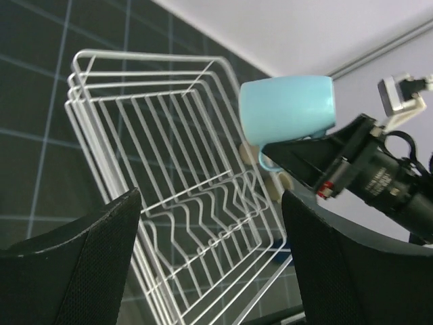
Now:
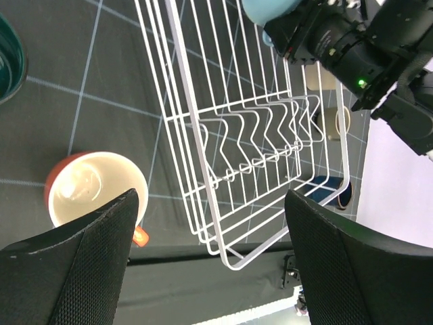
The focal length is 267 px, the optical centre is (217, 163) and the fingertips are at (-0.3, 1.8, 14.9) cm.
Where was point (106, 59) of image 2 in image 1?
[54, 183]
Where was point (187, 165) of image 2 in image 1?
[142, 262]
